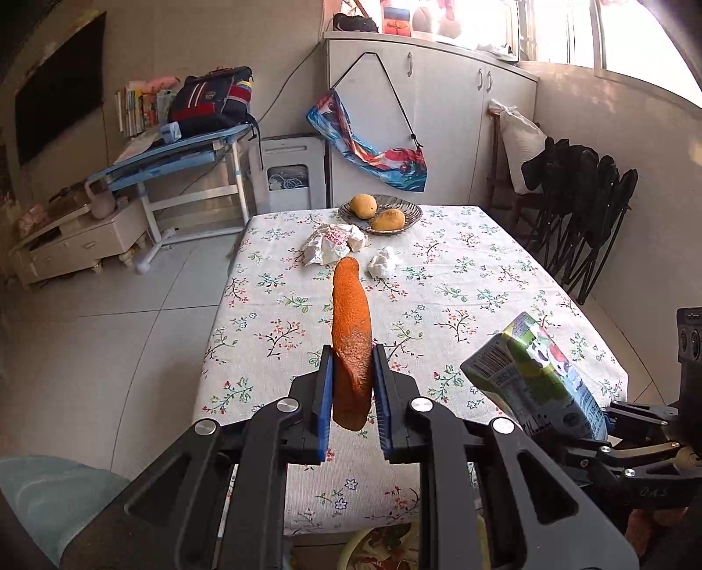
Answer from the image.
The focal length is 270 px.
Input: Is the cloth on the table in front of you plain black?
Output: No, it's white with a floral pattern.
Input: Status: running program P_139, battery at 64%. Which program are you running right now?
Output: Program P_139.
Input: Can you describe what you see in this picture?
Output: A gripper holds an orange object over a table with a bowl of fruit and crumpled white scraps, while another gripper at the right holds a colourful carton.
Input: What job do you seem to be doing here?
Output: I seem to be clearing rubbish off a table.
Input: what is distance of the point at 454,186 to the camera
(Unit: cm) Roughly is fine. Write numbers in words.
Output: one hundred thirty-seven centimetres
